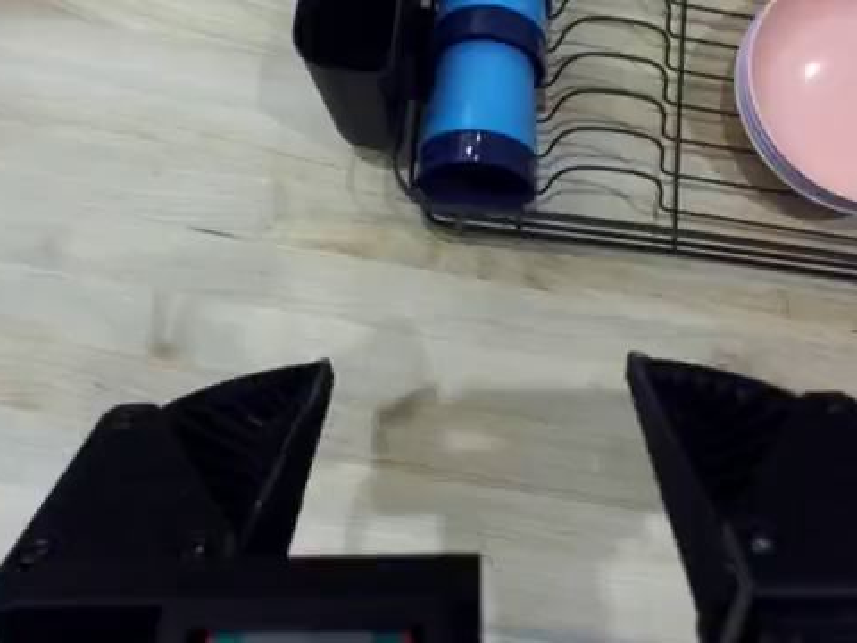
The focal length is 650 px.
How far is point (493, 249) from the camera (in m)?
0.460
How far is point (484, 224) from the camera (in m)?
0.460
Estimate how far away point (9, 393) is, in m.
0.418
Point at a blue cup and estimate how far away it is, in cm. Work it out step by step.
Pixel: (481, 131)
Edge pixels: (474, 204), (485, 40)
Apparent span = √((485 - 474)² + (204 - 40)²) = 164 px
Actual span ≈ 10.0 cm
Depth = focal length · actual span / apparent span = 650 · 10.0 / 164 = 39.6 cm
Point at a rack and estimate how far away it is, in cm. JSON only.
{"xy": [659, 184], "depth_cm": 47.6}
